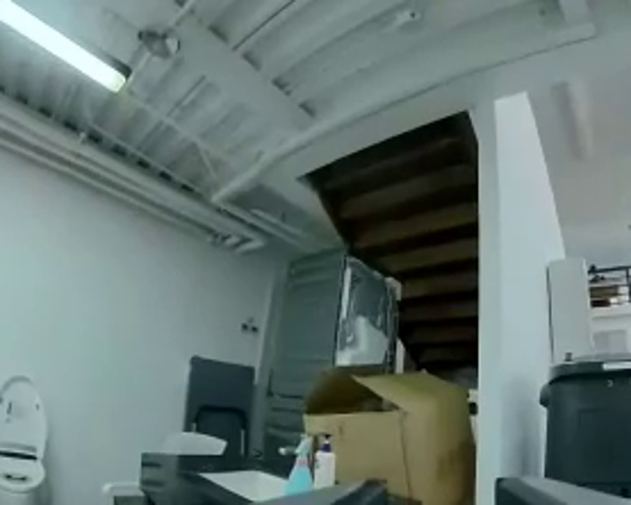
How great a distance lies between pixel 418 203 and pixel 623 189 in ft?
19.301

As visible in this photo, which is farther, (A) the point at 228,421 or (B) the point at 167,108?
(A) the point at 228,421

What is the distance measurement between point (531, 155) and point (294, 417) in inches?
93.49

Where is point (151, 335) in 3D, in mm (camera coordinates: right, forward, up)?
(-1384, 2872, -637)

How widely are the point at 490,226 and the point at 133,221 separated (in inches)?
111.12

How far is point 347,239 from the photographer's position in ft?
9.177

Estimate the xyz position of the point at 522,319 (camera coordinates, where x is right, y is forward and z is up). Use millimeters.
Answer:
(904, 1308, -281)

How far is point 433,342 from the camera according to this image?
114.90 inches

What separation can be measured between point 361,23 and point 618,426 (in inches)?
82.31

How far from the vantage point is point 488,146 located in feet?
4.779

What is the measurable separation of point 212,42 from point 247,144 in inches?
35.57

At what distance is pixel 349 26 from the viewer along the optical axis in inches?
65.97

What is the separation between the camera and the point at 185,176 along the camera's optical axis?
317.8 cm

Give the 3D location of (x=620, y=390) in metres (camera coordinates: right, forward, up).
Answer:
(0.954, 0.745, -0.423)

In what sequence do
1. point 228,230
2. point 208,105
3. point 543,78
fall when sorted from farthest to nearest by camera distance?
point 228,230 → point 208,105 → point 543,78

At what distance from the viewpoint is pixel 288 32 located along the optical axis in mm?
1799

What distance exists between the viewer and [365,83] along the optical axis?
1951 millimetres

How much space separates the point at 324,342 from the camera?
1.767 m

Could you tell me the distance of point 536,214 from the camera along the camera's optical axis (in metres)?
1.952

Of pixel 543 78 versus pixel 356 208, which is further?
pixel 356 208

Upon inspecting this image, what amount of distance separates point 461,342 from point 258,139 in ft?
7.653

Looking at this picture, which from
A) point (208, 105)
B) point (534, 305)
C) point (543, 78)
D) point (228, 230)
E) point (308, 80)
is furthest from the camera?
point (228, 230)

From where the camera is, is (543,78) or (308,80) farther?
(308,80)
